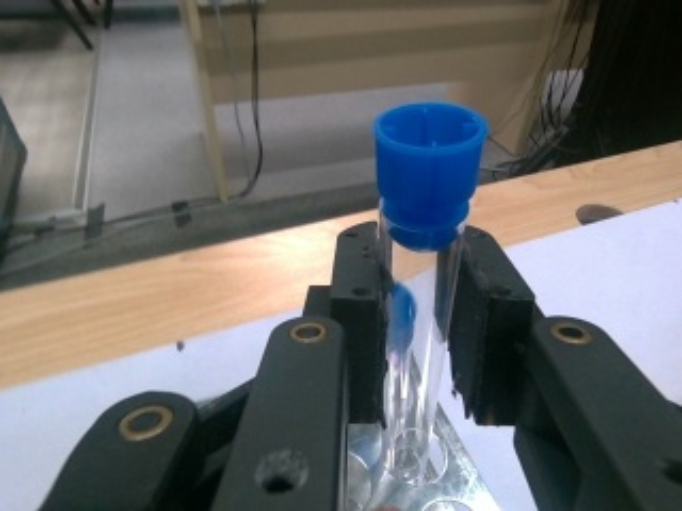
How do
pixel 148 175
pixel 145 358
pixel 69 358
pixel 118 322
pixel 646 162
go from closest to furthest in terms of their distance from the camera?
1. pixel 145 358
2. pixel 69 358
3. pixel 118 322
4. pixel 646 162
5. pixel 148 175

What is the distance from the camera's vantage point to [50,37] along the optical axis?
3.00 meters

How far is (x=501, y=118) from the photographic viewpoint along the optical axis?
1823mm

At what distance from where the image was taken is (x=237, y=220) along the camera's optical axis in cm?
150.1

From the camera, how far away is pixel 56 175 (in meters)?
1.71

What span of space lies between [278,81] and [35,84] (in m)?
1.70

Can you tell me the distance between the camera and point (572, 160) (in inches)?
55.37

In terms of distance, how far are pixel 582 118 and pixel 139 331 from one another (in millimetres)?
1396

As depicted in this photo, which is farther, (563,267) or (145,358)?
(563,267)

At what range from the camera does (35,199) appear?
1601 mm

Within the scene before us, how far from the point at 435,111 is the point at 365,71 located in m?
1.50

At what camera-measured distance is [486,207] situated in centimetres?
40.0

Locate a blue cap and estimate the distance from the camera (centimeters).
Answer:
[429,177], 7.2 centimeters

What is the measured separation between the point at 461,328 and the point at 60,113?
8.161ft

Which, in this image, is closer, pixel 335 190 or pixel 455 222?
pixel 455 222

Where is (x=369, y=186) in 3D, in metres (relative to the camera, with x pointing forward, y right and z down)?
(1.658, 0.105, -0.248)

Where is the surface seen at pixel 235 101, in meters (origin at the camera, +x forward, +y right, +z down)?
(1.381, -0.309, -0.457)

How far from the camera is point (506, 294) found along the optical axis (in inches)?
3.08

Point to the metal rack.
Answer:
(465, 484)
